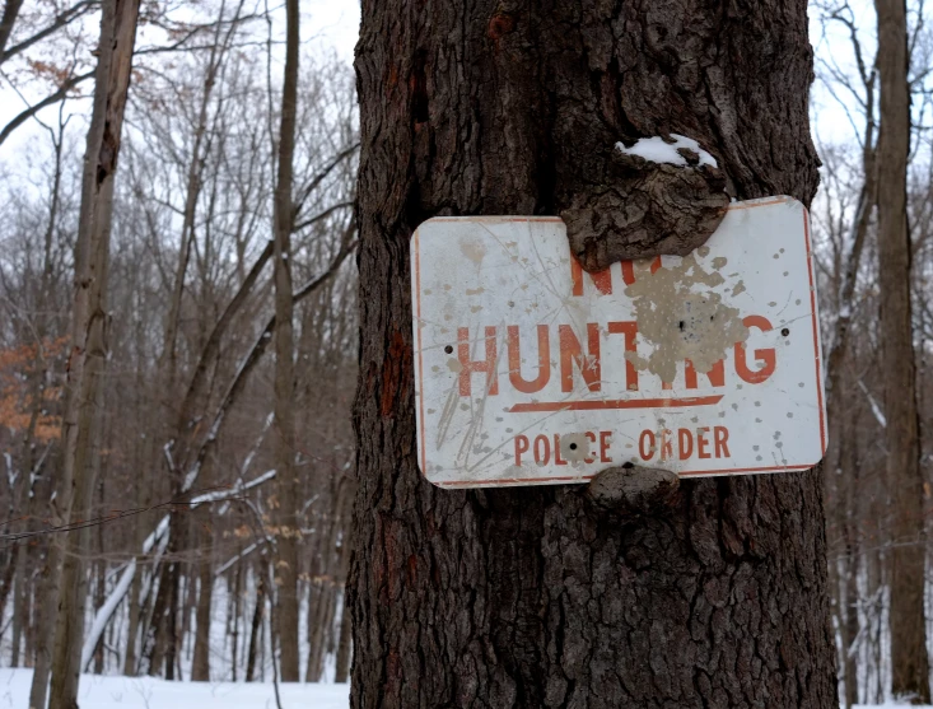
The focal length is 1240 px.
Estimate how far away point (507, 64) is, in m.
1.47
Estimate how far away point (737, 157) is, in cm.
146.5
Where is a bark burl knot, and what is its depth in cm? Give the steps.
Pixel: (644, 209)
Endpoints: (567, 229), (724, 187)
Apparent size = √((724 - 567)² + (229 - 187)²) = 163 px
Physical size ≈ 18.5 cm
Depth = focal length · physical size / apparent size = 1240 · 18.5 / 163 = 140.7 cm
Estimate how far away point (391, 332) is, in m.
1.50
